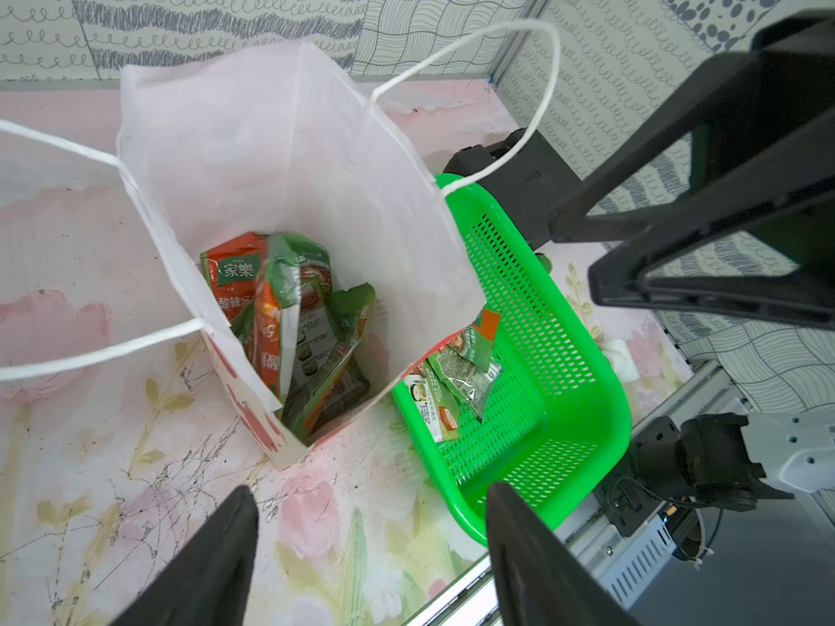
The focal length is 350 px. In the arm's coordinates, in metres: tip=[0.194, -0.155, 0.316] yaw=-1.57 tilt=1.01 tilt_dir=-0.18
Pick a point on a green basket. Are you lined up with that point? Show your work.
Green basket: pixel (550, 437)
Going straight down, the gripper lands at: (288, 513)
Error right in the picture ≈ 0.321 m
Error up in the picture ≈ 0.079 m
Picture right, in the arm's axes = (cos(yaw), sin(yaw)) = (cos(-1.57), sin(-1.57)) = (0.001, -1.000)
Picture up, in the arm's axes = (-sin(yaw), cos(yaw)) = (1.000, 0.001)
Move = error right × picture right + error up × picture up = 0.321 × (0.001, -1.000) + 0.079 × (1.000, 0.001) = (0.079, -0.321) m
New position = tip + move = (0.194, -0.155) + (0.079, -0.321) = (0.273, -0.476) m
Distance to move = √(0.079² + (-0.321)²) = 0.331 m
Lined up (within 0.02 m)? 0.331 ≥ 0.02, so no
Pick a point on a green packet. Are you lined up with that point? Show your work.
Green packet: pixel (470, 383)
Going straight down, the gripper lands at: (288, 513)
Error right in the picture ≈ 0.191 m
Error up in the picture ≈ 0.123 m
Picture right, in the arm's axes = (cos(yaw), sin(yaw)) = (cos(-1.57), sin(-1.57)) = (0.001, -1.000)
Picture up, in the arm's axes = (-sin(yaw), cos(yaw)) = (1.000, 0.001)
Move = error right × picture right + error up × picture up = 0.191 × (0.001, -1.000) + 0.123 × (1.000, 0.001) = (0.123, -0.191) m
New position = tip + move = (0.194, -0.155) + (0.123, -0.191) = (0.317, -0.346) m
Distance to move = √(0.123² + (-0.191)²) = 0.227 m
Lined up (within 0.02 m)? 0.227 ≥ 0.02, so no
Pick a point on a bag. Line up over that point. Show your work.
Bag: pixel (254, 142)
Going straight down, the gripper lands at: (288, 513)
Error right in the picture ≈ -0.067 m
Error up in the picture ≈ 0.231 m
Picture right, in the arm's axes = (cos(yaw), sin(yaw)) = (cos(-1.57), sin(-1.57)) = (0.001, -1.000)
Picture up, in the arm's axes = (-sin(yaw), cos(yaw)) = (1.000, 0.001)
Move = error right × picture right + error up × picture up = -0.067 × (0.001, -1.000) + 0.231 × (1.000, 0.001) = (0.231, 0.067) m
New position = tip + move = (0.194, -0.155) + (0.231, 0.067) = (0.425, -0.088) m
Distance to move = √(0.231² + 0.067²) = 0.241 m
Lined up to begin with (within 0.02 m)? 0.241 ≥ 0.02, so no
